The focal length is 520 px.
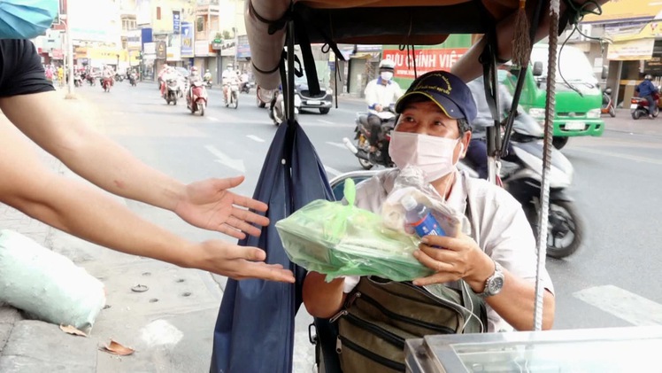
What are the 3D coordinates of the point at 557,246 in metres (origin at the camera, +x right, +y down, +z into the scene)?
(1.94, 0.52, 4.42)

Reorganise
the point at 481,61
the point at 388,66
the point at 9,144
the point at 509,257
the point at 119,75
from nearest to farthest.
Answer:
the point at 9,144, the point at 509,257, the point at 481,61, the point at 388,66, the point at 119,75

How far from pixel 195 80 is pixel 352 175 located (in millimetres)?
14655

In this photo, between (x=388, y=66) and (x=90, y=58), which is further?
(x=90, y=58)

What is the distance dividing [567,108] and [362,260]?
31.2 ft

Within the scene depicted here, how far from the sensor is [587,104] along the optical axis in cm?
944

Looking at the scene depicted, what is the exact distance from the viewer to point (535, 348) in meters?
1.08

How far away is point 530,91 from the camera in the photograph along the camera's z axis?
807 centimetres

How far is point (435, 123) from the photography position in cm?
169

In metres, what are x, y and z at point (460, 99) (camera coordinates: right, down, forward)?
(0.42, -0.28, 1.68)

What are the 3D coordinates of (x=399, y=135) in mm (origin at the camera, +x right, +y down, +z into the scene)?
(227, -170, 1708)

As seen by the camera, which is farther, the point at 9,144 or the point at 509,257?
the point at 509,257

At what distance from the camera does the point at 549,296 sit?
1.48m

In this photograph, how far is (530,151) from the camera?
4602 mm

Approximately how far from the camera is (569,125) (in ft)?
31.0

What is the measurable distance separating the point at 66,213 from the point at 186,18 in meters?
63.0

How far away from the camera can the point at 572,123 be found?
9.48 metres

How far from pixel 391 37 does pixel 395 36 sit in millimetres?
20

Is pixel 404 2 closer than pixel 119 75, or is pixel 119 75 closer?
pixel 404 2

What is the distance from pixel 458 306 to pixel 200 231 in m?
3.89

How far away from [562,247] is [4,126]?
13.9 feet

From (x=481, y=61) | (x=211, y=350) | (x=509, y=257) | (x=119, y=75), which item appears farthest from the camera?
(x=119, y=75)

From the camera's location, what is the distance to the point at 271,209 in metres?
1.60
